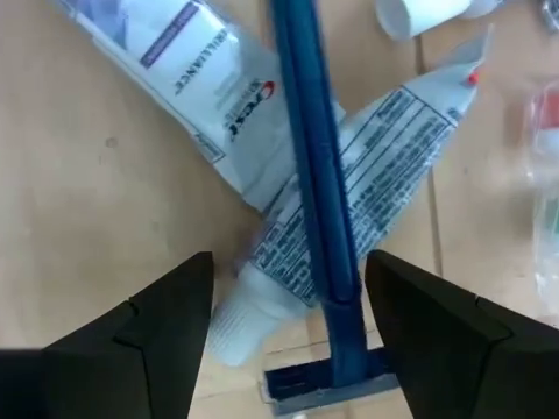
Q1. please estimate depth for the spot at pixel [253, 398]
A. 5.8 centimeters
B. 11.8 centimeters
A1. B

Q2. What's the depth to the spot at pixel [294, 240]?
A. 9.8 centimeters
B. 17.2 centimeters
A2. A

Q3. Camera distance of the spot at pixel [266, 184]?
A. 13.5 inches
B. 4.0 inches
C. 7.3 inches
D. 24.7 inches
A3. B

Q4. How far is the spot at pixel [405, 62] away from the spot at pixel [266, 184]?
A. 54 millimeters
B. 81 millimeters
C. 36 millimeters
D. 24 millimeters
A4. A

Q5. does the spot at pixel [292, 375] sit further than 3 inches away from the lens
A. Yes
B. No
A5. A

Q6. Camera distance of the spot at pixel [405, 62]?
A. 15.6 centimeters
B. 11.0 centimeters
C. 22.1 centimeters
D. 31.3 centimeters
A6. B

